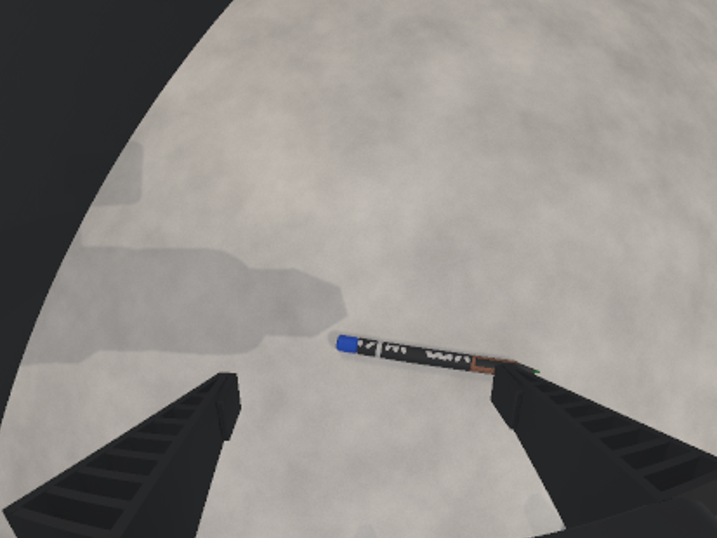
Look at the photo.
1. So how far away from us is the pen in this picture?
Roughly 8.2 inches.
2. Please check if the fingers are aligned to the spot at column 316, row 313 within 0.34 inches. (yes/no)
No.
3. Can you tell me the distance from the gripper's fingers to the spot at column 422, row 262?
Roughly 4.5 inches.
